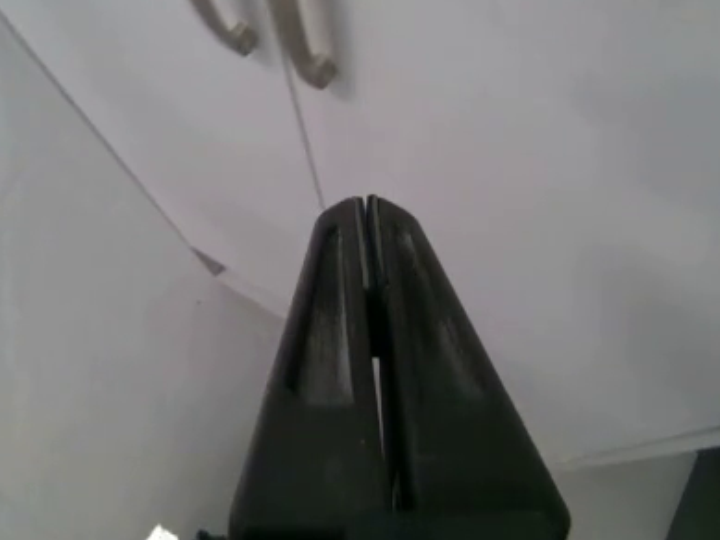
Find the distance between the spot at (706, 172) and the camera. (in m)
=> ~0.203 meters.
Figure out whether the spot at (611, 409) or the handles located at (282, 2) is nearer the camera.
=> The handles located at (282, 2).
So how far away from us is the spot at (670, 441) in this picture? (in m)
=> ~0.458 meters.
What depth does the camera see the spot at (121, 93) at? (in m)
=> ~0.435 meters.
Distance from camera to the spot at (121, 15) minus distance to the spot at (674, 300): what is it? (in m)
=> ~0.043 meters.
